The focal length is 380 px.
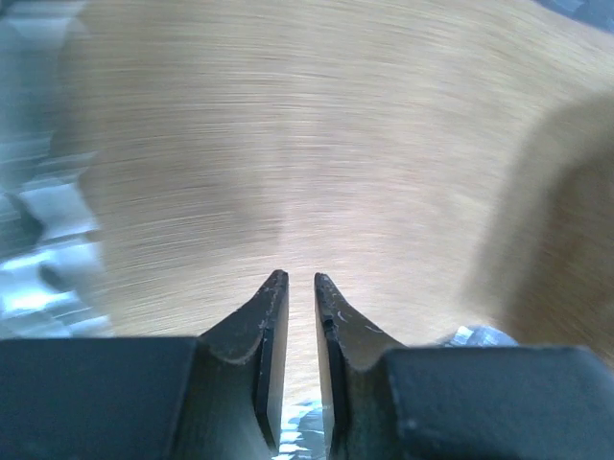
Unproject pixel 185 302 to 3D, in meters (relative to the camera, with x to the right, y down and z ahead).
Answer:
(-0.053, 0.030, 0.162)

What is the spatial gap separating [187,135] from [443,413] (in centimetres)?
12.4

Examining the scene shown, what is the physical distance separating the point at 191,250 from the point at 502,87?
0.192 m

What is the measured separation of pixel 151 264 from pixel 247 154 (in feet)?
0.187

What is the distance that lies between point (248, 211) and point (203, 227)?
20 mm

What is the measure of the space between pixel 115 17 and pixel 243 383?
110mm

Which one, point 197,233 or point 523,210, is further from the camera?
point 523,210

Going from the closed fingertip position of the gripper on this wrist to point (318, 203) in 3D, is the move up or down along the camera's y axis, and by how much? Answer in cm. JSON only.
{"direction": "up", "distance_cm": 3.3}

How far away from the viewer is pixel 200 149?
5.35 inches

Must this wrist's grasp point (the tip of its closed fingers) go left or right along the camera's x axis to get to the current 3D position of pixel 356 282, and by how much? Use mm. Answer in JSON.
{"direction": "right", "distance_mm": 30}

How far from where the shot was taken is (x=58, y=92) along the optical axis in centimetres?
10.7

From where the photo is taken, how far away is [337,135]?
0.165 meters

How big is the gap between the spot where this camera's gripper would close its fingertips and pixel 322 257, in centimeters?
4.7

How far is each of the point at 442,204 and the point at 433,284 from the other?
0.216 feet

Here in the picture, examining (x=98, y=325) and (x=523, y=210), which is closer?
(x=98, y=325)

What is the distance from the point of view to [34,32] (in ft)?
0.323

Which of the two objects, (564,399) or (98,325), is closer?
(564,399)

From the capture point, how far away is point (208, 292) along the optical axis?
16.7cm

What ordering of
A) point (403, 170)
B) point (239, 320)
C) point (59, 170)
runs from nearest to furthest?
point (239, 320), point (59, 170), point (403, 170)

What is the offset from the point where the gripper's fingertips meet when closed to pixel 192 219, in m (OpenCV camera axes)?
(-0.044, -0.025, -0.003)

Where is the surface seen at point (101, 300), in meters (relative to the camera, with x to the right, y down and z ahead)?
(-0.077, 0.025, 0.139)

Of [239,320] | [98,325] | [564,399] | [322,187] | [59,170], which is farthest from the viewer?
[322,187]

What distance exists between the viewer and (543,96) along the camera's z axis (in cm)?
23.7

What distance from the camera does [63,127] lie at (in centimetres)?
11.1

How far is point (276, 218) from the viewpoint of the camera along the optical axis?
168mm

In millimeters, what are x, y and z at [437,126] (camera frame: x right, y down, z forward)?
(69, -57, 197)

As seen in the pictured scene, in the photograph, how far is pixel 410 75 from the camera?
0.172 metres
